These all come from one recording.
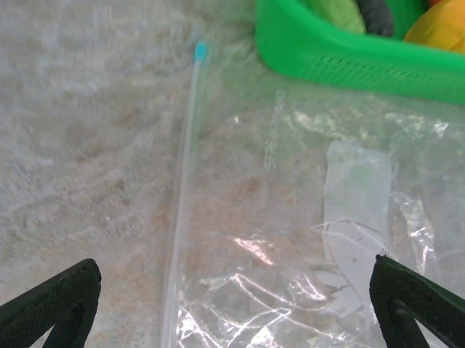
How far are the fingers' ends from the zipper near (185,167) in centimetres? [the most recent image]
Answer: 14.2 centimetres
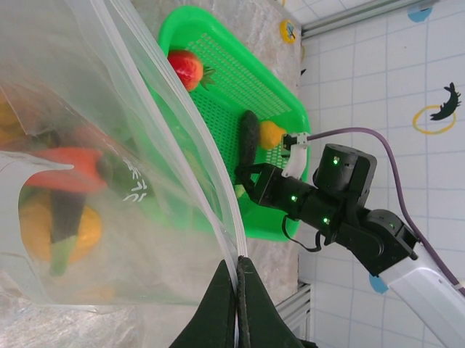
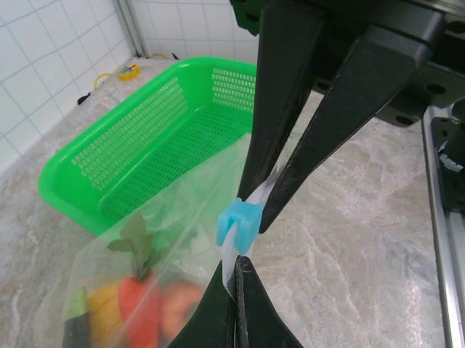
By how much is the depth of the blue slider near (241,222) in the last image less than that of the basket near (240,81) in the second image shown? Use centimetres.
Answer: 35.6 centimetres
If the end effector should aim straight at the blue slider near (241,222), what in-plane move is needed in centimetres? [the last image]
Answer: right: 0.2 centimetres / up: 1.4 centimetres
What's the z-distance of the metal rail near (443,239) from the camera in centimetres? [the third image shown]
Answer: 36.1 centimetres
